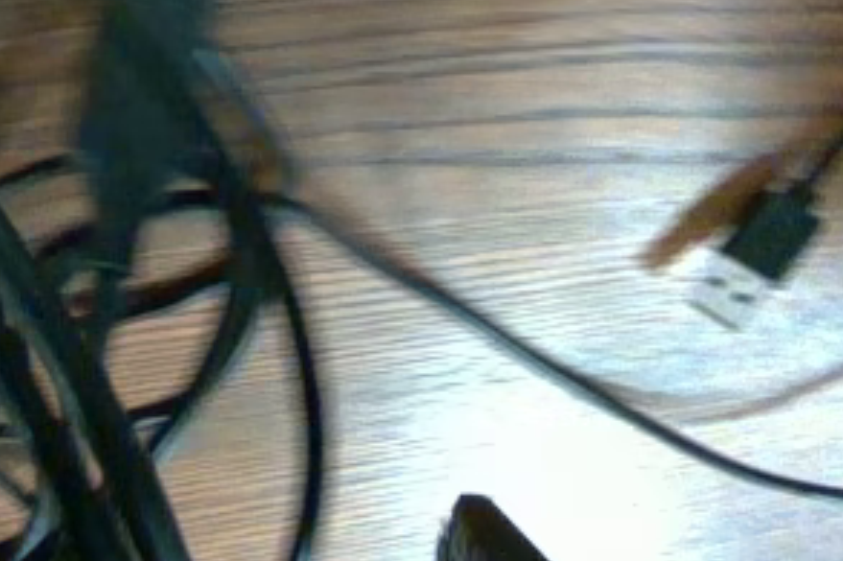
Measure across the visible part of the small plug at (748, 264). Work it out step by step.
True size ~ 3.4 cm
Endpoints: (711, 315), (805, 187)
Size in the image = sqrt((805 - 711)**2 + (315 - 187)**2) = 159 px
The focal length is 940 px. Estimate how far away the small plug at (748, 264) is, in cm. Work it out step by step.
Depth = focal length * true size / size in the image = 940 * 3.4 / 159 = 20.1 cm
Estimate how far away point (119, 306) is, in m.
0.173
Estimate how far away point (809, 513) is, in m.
0.252
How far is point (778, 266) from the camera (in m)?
0.200
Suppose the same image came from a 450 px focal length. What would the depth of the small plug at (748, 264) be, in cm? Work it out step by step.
Depth = focal length * true size / size in the image = 450 * 3.4 / 159 = 9.6 cm
